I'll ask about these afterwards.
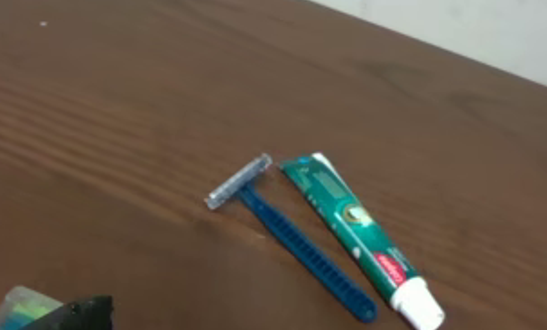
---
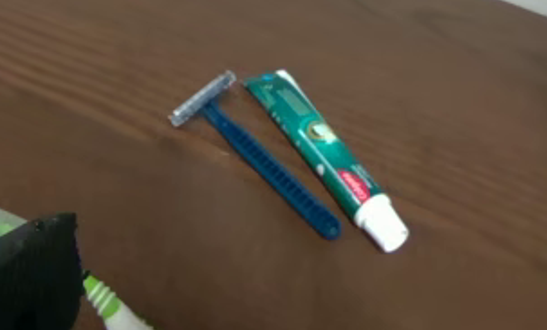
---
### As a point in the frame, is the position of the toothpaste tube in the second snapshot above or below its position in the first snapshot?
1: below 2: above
2

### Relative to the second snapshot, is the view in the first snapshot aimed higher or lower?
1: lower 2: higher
2

